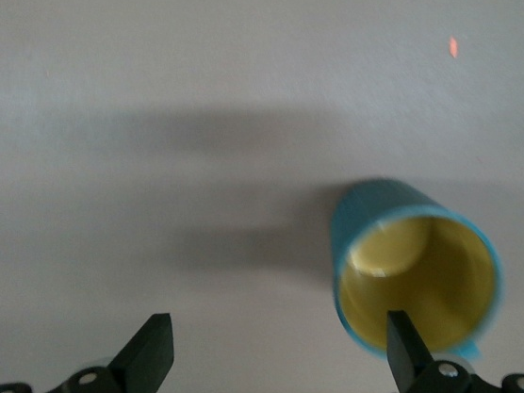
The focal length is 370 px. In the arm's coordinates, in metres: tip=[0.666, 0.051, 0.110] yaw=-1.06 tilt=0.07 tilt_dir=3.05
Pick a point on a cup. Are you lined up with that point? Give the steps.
Cup: at (415, 274)
Spot straight below the gripper: (293, 242)
Gap right in the image ≈ 0.087 m
Gap up in the image ≈ -0.021 m
Image right, in the arm's axes = (cos(yaw), sin(yaw)) = (cos(-1.06), sin(-1.06)) = (0.489, -0.872)
Image up, in the arm's axes = (-sin(yaw), cos(yaw)) = (0.872, 0.489)
Move = gap right × image right + gap up × image up = 0.087 × (0.489, -0.872) + (-0.021) × (0.872, 0.489) = (0.024, -0.086) m
New position = tip + move = (0.666, 0.051) + (0.024, -0.086) = (0.690, -0.035) m
Length of the move = √(0.024² + (-0.086)²) = 0.089 m
Lined up (within 0.02 m)? 0.089 ≥ 0.02, so no
